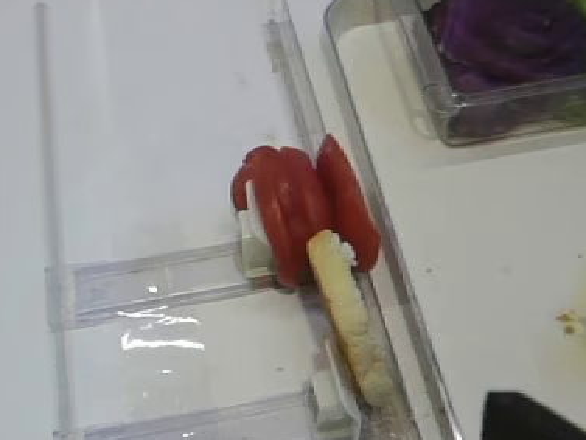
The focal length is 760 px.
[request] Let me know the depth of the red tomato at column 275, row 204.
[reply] It's 393 millimeters away.
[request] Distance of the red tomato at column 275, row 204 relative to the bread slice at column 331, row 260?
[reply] About 56 millimeters, straight-line.
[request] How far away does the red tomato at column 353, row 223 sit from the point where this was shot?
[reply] 390 millimeters.
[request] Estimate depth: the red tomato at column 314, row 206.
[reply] It's roughly 393 millimeters from the lens.
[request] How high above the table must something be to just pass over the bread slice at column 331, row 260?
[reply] Its top is 88 millimeters up.
